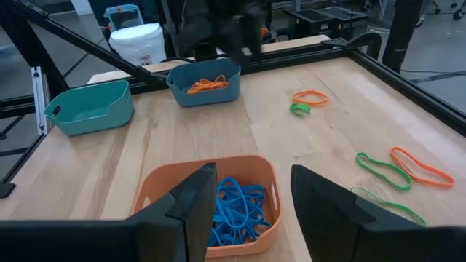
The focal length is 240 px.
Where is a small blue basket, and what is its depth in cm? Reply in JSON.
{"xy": [186, 73], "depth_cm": 55.0}
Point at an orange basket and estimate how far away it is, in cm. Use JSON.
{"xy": [250, 168], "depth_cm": 29.7}
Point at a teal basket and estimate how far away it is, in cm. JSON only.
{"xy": [91, 108], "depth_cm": 53.2}
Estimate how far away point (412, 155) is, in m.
0.333
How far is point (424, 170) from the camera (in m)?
0.311
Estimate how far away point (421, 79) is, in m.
2.039
